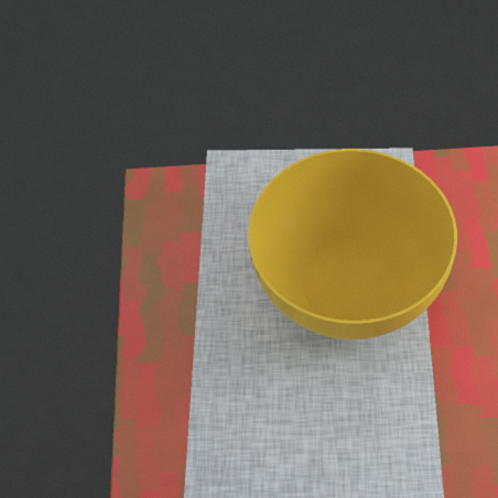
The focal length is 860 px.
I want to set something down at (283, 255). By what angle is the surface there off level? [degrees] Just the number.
48
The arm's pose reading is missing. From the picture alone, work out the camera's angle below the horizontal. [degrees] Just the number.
57
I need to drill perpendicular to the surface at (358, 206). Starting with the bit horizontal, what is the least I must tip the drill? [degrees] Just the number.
39
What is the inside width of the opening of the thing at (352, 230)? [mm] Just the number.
230
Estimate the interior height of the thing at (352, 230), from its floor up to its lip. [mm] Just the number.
110
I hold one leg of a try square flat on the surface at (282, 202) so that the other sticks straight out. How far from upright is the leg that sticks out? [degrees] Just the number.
73
